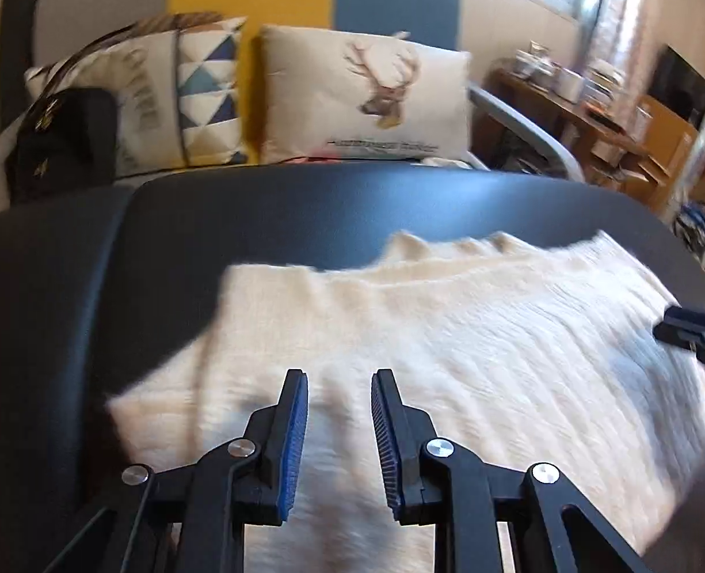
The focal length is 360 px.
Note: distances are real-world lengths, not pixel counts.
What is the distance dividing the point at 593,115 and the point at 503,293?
122.9 centimetres

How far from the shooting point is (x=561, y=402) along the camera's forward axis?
6.30 inches

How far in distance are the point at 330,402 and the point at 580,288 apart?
0.228 m

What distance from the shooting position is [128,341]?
0.190 metres

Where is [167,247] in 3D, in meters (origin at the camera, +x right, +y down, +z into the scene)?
(-0.145, -0.031, 0.250)

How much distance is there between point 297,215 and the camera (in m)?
0.297

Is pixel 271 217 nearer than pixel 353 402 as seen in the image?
No

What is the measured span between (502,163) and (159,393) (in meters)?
1.425

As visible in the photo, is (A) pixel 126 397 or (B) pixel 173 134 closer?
(A) pixel 126 397

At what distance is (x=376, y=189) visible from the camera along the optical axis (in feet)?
1.122

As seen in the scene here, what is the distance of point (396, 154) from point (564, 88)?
878 mm

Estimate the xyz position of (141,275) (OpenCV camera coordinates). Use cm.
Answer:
(-15.5, -0.9, 22.8)

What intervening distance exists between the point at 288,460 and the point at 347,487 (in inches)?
2.30

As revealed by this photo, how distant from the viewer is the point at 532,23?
100.2 centimetres

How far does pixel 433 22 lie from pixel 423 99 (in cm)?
28.1

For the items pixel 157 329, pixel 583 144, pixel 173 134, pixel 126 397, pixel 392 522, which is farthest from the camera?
pixel 583 144

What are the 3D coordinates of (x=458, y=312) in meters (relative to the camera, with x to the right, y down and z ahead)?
(0.065, 0.016, 0.209)

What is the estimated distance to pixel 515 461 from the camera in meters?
0.132

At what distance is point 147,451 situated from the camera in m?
0.122

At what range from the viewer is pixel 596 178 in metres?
0.982

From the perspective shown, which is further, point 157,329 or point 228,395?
point 157,329

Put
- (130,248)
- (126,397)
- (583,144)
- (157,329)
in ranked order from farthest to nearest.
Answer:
(583,144), (130,248), (157,329), (126,397)

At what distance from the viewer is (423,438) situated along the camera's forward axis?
0.086 meters
